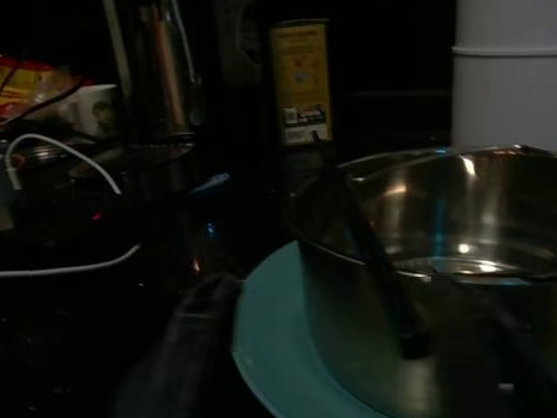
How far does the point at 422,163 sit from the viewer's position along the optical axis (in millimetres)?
242

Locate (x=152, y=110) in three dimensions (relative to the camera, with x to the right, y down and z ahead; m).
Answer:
(-0.137, -0.107, 0.540)

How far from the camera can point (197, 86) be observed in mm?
539

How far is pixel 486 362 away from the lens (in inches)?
3.04

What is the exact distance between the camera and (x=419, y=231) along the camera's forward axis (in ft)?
0.806

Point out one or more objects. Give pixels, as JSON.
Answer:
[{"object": "pot", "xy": [488, 273]}]

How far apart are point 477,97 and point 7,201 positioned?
1.246 feet

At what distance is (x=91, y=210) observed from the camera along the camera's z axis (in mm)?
365

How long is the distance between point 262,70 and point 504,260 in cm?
40.7

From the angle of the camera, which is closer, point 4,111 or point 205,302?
point 205,302

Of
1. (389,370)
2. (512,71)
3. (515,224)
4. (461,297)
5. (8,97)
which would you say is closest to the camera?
(461,297)

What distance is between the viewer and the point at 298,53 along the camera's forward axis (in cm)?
56.5

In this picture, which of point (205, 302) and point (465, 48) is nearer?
point (205, 302)

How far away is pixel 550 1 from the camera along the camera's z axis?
33.9cm

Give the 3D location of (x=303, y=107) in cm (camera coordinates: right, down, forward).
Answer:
(3.0, -12.2, 58.6)

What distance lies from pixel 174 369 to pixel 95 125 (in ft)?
2.185

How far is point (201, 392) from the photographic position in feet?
0.229

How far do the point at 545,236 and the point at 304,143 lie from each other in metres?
0.402
